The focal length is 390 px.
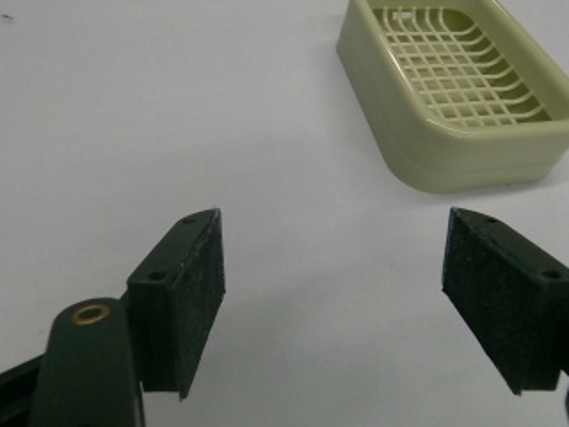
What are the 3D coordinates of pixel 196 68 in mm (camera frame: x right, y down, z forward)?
(-46, -77, 206)

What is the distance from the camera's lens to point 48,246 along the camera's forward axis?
0.144 meters

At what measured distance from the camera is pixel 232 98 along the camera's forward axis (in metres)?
0.195

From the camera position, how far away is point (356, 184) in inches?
6.71

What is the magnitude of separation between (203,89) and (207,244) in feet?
0.431

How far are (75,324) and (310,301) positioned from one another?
0.088 m

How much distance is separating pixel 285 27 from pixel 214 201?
135mm

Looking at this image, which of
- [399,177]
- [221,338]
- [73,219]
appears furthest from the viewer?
[399,177]

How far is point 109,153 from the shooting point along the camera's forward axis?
0.170m

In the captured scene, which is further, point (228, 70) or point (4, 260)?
point (228, 70)

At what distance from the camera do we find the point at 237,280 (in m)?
0.142

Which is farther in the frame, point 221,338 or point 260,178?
point 260,178

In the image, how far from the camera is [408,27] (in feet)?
0.713

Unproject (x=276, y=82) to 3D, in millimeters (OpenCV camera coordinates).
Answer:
(-4, -69, 204)

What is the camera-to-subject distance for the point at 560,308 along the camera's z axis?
67 mm

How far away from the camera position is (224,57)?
213mm

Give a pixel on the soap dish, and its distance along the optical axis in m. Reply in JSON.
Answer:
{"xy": [468, 98], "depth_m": 0.189}
